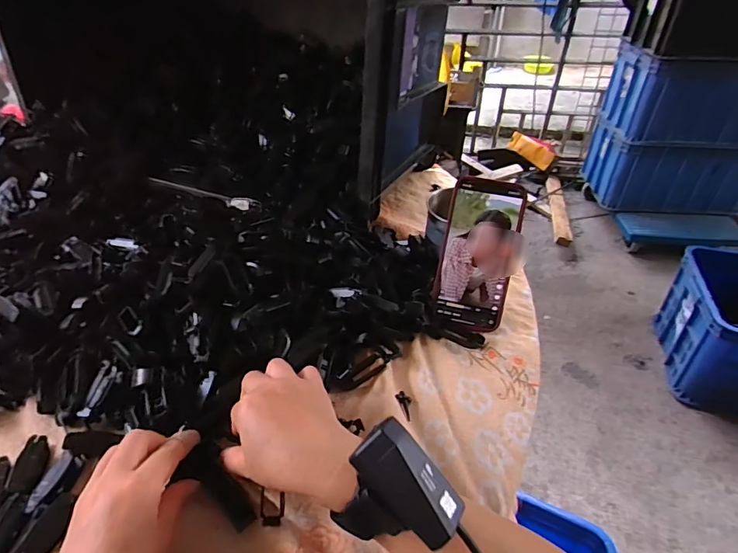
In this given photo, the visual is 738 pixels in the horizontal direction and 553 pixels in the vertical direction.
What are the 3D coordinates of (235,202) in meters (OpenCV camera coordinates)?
(-0.181, -0.100, 0.612)

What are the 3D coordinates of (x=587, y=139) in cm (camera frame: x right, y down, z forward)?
(124.1, -77.9, 257.0)

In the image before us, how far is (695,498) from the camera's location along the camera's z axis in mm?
1245

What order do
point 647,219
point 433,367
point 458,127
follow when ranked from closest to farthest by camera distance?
point 433,367
point 647,219
point 458,127

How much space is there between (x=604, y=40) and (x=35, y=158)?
2.46 m

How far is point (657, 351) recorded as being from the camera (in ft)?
5.71

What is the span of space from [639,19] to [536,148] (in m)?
0.85

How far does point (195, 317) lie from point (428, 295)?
0.813 feet

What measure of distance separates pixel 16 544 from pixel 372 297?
0.34m

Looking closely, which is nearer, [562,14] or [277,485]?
[277,485]

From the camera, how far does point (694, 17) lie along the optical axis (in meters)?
1.49

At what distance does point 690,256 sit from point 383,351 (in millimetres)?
1531

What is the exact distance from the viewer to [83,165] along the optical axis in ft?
2.13

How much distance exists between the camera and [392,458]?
10.15 inches

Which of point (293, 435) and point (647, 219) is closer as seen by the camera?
point (293, 435)

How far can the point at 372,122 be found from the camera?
490 mm

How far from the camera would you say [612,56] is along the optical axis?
7.192 ft

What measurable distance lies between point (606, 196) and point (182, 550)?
2264 millimetres

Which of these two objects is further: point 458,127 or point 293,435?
point 458,127

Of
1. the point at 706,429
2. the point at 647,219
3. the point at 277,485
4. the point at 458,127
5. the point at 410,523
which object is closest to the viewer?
the point at 410,523

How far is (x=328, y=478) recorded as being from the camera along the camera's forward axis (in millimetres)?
291

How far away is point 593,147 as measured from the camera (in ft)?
7.29

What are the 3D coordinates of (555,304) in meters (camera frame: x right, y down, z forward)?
(0.751, 0.114, 1.821)
